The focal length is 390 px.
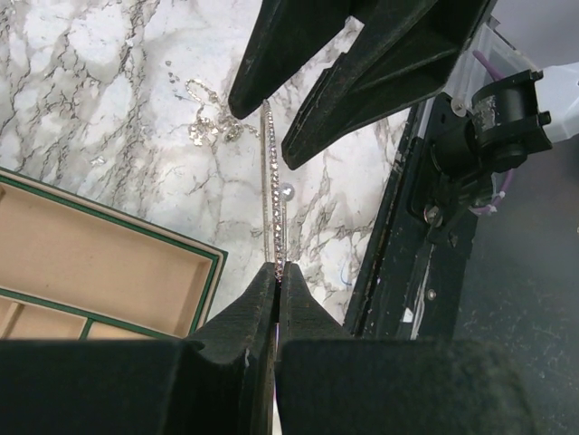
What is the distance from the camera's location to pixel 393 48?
0.495 feet

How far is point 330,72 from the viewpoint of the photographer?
0.142 metres

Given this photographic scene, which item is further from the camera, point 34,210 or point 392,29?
point 34,210

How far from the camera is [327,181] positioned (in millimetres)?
435

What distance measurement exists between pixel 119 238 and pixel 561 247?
63.0 centimetres

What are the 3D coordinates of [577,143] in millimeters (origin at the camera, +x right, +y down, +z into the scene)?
(520, -133, 686)

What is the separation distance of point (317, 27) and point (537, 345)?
55.1 centimetres

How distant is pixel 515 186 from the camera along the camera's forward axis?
576mm

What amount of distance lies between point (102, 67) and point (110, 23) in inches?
1.88

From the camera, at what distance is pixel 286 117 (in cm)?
43.0

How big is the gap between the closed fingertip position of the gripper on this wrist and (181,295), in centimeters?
17.1

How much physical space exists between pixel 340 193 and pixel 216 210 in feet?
0.474

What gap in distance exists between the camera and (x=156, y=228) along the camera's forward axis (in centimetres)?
28.6

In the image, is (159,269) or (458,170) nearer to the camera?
(159,269)

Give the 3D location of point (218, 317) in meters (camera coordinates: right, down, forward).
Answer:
(-0.017, 0.023, 0.092)

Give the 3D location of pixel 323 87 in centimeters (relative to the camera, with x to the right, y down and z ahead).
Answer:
(1.3, -4.8, 14.4)

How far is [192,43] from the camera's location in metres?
0.400

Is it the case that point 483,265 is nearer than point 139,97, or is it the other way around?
point 139,97

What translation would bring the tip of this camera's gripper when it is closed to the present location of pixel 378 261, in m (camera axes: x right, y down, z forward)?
(0.104, 0.029, 0.291)

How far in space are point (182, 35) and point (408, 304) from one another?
375mm

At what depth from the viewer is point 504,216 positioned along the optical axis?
550 mm

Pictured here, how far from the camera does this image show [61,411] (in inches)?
1.20

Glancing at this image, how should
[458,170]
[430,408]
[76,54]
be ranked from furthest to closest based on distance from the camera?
[458,170] → [76,54] → [430,408]

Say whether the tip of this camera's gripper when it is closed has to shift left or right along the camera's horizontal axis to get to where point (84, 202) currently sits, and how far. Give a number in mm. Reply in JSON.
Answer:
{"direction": "left", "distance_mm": 135}

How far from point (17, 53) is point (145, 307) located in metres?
0.237

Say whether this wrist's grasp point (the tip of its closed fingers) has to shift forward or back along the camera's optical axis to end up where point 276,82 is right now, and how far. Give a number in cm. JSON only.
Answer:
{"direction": "forward", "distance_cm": 1.9}

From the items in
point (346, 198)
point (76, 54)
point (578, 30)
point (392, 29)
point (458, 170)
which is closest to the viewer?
point (392, 29)
